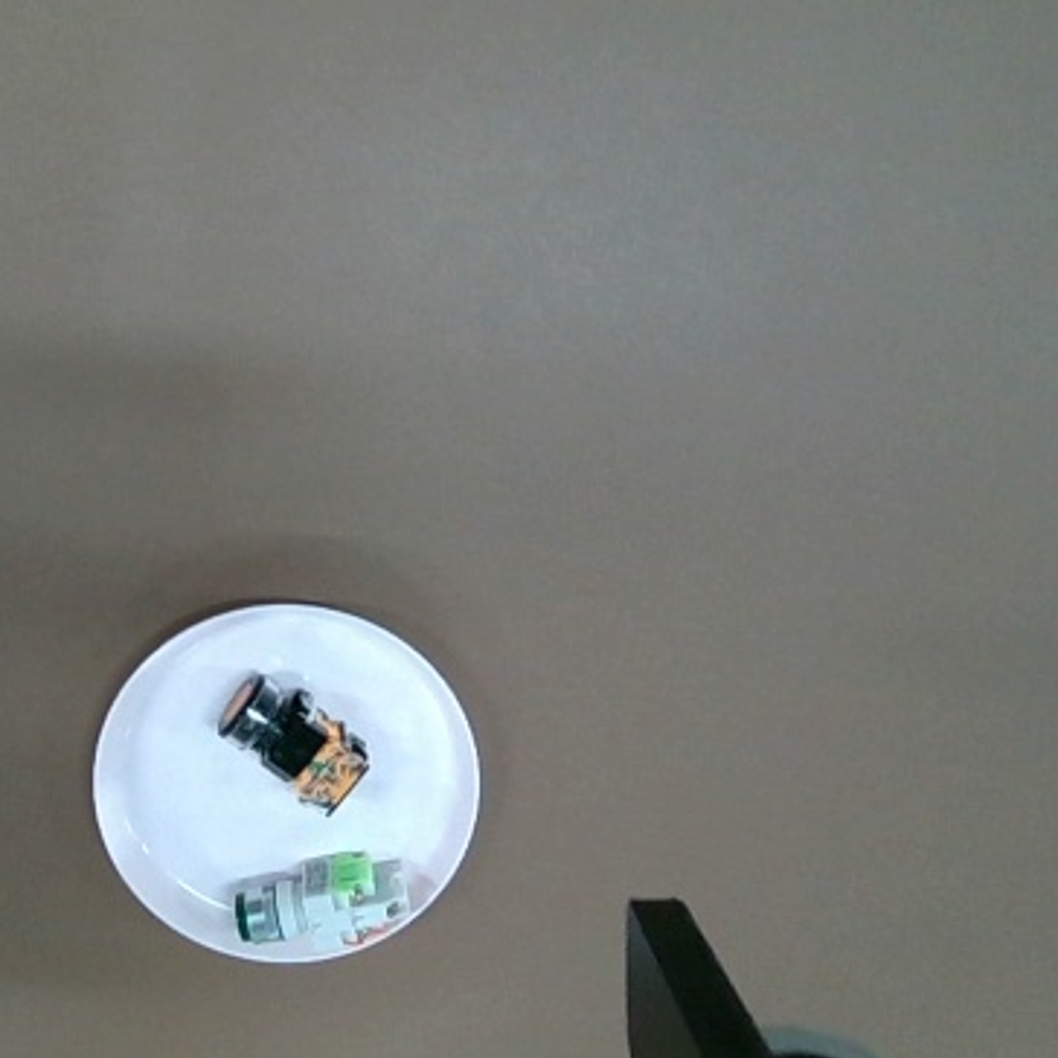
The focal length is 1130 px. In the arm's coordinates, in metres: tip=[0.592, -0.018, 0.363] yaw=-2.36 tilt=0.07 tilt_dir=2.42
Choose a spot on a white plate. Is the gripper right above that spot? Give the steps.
White plate: at (199, 818)
Going straight down, the gripper lands at: (334, 497)
Gap right in the image ≈ -0.070 m
Gap up in the image ≈ -0.160 m
Image right, in the arm's axes = (cos(yaw), sin(yaw)) = (cos(-2.36), sin(-2.36)) = (-0.710, -0.704)
Image up, in the arm's axes = (-sin(yaw), cos(yaw)) = (0.704, -0.710)
Move = gap right × image right + gap up × image up = -0.070 × (-0.710, -0.704) + (-0.160) × (0.704, -0.710) = (-0.063, 0.163) m
New position = tip + move = (0.592, -0.018) + (-0.063, 0.163) = (0.529, 0.145) m
Length of the move = √((-0.063)² + 0.163²) = 0.175 m
Lined up (within 0.02 m)? 0.175 ≥ 0.02, so no
